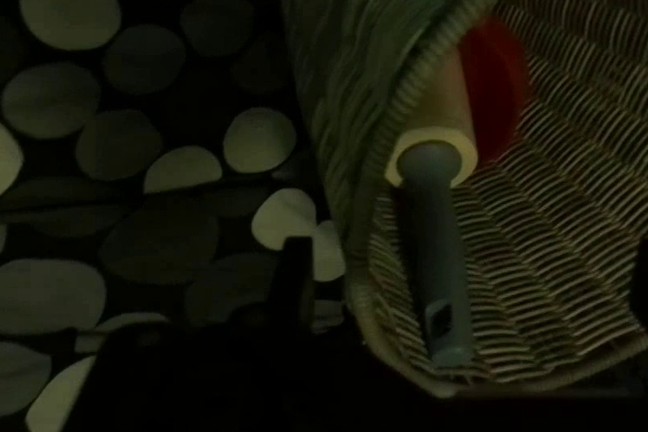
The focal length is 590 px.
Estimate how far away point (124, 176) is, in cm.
41.1
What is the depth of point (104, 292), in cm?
44.2
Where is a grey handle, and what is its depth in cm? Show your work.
Pixel: (431, 161)
Edges: (427, 143), (443, 366)
Apparent size = sqrt((443 - 427)^2 + (366 - 143)^2) = 224 px
Actual size ≈ 12.8 cm
Depth = focal length * actual size / apparent size = 590 * 12.8 / 224 = 33.7 cm
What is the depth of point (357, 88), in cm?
22.6
